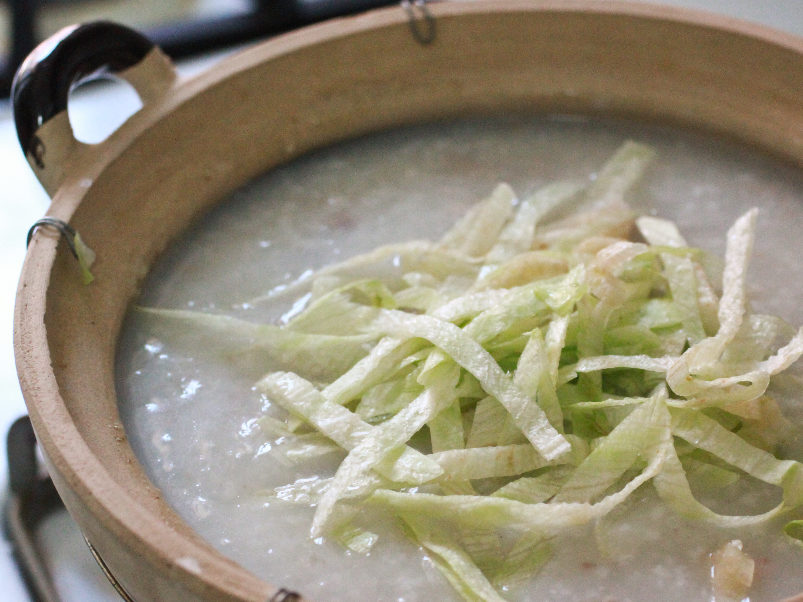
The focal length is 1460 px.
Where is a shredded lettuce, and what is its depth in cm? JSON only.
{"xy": [551, 390], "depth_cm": 31.8}
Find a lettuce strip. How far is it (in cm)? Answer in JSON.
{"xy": [483, 375], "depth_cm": 31.7}
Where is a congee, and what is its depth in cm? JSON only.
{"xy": [542, 375], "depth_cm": 31.8}
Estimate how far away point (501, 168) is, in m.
0.407
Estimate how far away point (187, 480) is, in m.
0.320
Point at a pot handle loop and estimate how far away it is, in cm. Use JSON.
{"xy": [69, 74], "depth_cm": 35.7}
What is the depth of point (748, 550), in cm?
30.5
